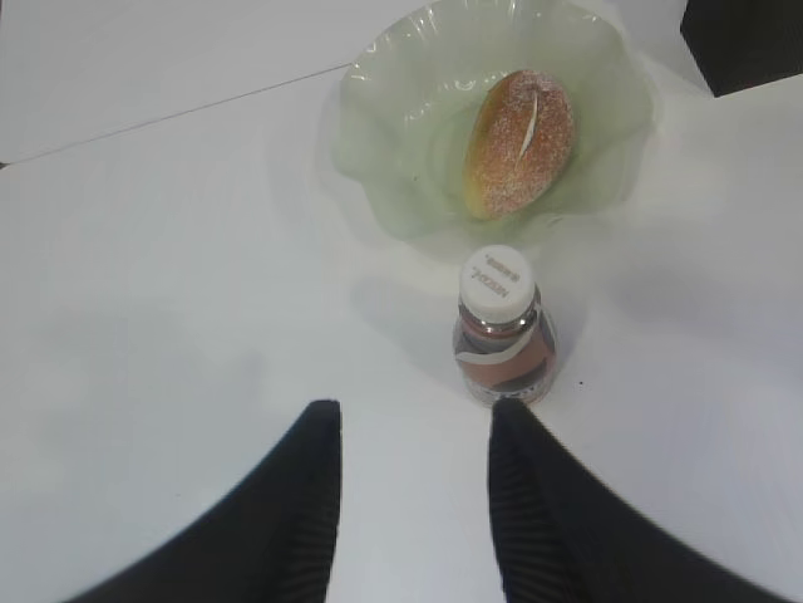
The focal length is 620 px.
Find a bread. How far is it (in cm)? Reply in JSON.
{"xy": [521, 140], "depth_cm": 40.3}
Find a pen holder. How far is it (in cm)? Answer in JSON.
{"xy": [753, 38], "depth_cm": 40.8}
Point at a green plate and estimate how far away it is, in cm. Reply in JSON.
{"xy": [377, 151], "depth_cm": 46.0}
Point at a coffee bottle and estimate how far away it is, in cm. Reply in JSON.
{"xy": [505, 334], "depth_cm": 27.9}
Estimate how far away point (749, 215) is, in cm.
42.0
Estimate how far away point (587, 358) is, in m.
0.402
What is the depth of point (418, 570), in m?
0.374
